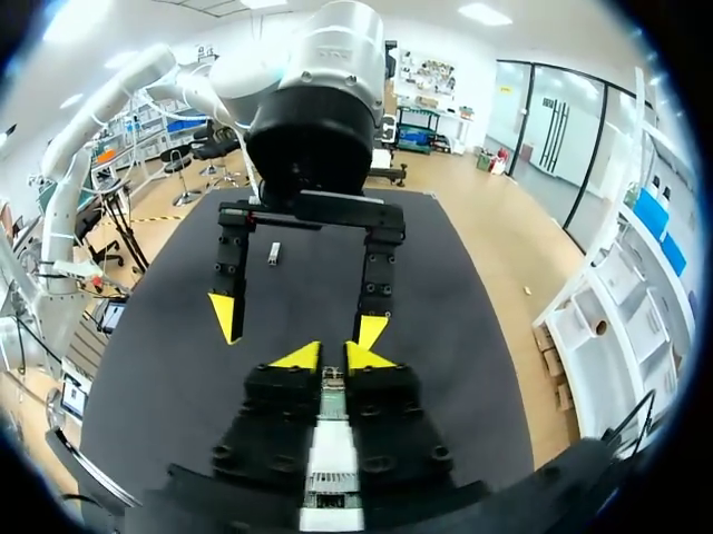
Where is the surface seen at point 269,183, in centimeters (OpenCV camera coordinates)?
(-4.7, -5.0, 14.3)

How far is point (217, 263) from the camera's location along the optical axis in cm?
15.5

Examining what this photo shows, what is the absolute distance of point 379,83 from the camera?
0.154 m

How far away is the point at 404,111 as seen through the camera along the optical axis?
3.251m

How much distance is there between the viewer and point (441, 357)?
284 millimetres

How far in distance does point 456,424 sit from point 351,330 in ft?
0.643

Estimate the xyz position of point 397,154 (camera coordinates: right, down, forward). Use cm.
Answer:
(83.0, -158.9, 322.7)

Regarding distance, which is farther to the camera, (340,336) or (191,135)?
(191,135)

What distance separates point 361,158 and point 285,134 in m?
0.040

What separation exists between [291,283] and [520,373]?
4.326ft

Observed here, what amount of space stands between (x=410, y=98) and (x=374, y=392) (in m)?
4.409

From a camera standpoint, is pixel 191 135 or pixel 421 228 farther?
pixel 191 135

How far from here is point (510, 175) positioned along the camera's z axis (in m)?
3.165

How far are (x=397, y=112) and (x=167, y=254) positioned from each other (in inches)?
152.80

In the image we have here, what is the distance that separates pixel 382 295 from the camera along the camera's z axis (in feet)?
0.519

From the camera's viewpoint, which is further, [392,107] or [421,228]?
[392,107]

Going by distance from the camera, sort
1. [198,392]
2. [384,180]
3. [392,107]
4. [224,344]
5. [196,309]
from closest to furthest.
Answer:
[198,392] < [224,344] < [196,309] < [384,180] < [392,107]

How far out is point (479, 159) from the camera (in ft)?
10.448

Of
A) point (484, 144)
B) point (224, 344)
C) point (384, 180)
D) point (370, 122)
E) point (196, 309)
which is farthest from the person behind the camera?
point (484, 144)

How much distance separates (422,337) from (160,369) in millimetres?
388

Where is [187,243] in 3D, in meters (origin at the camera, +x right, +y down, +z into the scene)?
(-0.342, -0.036, 0.441)

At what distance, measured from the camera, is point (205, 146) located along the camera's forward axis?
73.04 inches

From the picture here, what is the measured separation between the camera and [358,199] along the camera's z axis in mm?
154
